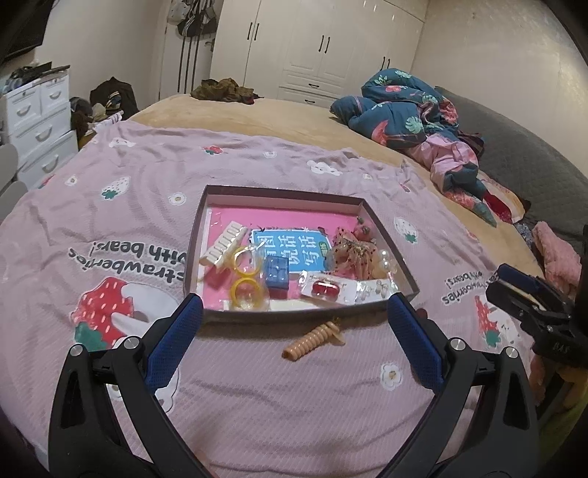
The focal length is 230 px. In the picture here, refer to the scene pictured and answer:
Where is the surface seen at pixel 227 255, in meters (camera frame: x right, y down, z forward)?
(-0.078, 0.025, 0.257)

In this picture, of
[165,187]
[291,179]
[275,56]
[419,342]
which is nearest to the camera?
[419,342]

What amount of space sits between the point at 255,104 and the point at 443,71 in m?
2.210

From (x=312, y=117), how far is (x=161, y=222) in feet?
3.716

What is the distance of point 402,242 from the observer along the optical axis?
40.5 cm

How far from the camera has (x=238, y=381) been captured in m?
0.179

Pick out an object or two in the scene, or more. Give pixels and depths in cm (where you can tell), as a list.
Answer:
- crumpled blue floral quilt [408, 107]: 96.7 cm
- bedspread [110, 228]: 26.7 cm
- shallow box [380, 238]: 38.2 cm
- white comb clip [222, 245]: 26.5 cm
- card [325, 289]: 27.3 cm
- tan spiral hair tie [312, 340]

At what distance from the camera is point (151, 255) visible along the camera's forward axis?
0.861 feet

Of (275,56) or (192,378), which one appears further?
(275,56)

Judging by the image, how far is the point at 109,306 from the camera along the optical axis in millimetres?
188

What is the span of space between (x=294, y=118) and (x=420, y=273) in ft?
3.269

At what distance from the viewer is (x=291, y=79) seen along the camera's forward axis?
212.1 cm

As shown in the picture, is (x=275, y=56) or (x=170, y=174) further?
(x=275, y=56)

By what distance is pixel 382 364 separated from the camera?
22.3cm

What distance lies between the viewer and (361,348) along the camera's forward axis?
0.777 ft

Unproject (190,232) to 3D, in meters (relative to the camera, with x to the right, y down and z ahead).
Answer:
(-0.152, -0.002, 0.311)

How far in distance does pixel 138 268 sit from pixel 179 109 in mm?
966

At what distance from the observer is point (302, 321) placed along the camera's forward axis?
0.804 ft
